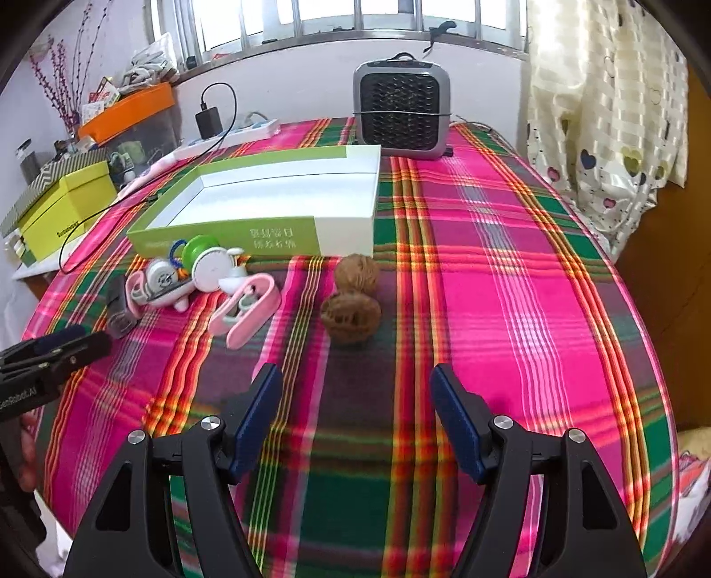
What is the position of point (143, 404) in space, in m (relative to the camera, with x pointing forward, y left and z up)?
(0.124, 0.132, -0.067)

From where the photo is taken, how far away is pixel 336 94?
50.9cm

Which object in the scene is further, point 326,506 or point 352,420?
point 352,420

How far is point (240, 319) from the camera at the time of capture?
0.143 metres

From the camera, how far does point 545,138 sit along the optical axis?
18.10 inches

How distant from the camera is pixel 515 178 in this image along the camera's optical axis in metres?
0.280

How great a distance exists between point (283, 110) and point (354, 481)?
2.364ft

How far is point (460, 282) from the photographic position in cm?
17.1

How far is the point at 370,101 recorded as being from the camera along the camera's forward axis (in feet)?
0.855

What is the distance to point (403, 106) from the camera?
25.4cm

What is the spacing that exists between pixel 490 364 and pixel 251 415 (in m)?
0.120

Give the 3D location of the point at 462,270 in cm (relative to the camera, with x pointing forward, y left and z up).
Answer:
(17.8, -7.5, 1.9)

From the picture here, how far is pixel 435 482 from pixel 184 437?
101 millimetres

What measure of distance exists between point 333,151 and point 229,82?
1.723ft

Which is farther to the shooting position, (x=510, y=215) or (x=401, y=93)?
(x=401, y=93)

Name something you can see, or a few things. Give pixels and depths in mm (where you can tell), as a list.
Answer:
- curtain [599, 111]
- grey heater [402, 111]: 257 mm

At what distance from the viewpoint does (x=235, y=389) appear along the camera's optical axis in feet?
0.436
